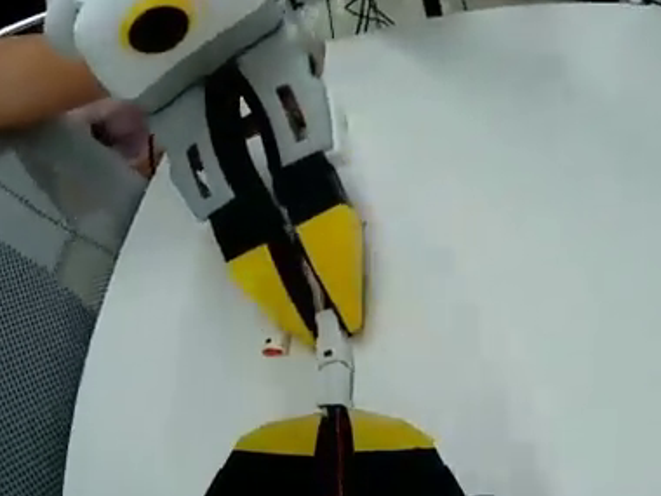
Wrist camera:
From where the picture was taken, the surface at (124, 178) is about 32.1 centimetres away.
The joined white connectors at pixel (329, 357) lie at roughly 13.8 centimetres from the camera.
Of the surface at (216, 373) and the surface at (385, 392), the one with the larger depth is the surface at (216, 373).
The scene depth at the surface at (465, 340) is 13.6 centimetres.
Seen from the camera, the surface at (35, 281) lies at a depth of 23.0 centimetres.
